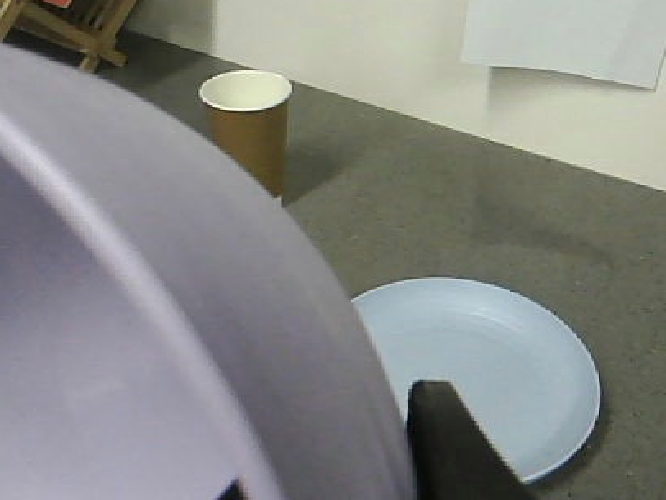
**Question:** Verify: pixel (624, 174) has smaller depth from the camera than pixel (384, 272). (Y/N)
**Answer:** N

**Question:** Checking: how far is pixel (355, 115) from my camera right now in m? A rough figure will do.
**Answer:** Close to 1.03 m.

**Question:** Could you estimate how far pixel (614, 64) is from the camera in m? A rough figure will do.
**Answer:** Its depth is about 0.83 m.

